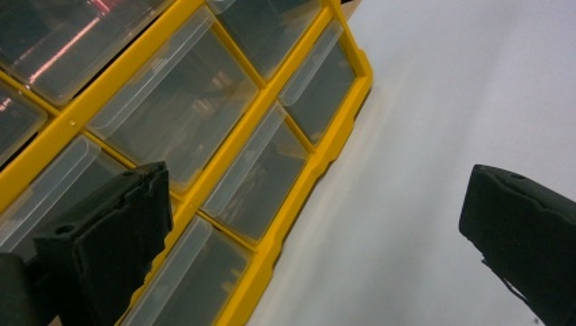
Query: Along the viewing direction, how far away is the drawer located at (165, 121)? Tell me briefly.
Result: The depth of the drawer located at (165, 121) is 20.8cm.
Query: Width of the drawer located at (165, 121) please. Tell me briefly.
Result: The estimated width of the drawer located at (165, 121) is 7.8cm.
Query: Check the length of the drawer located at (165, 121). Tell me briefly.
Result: Based on the photo, the length of the drawer located at (165, 121) is estimated at 11.1cm.
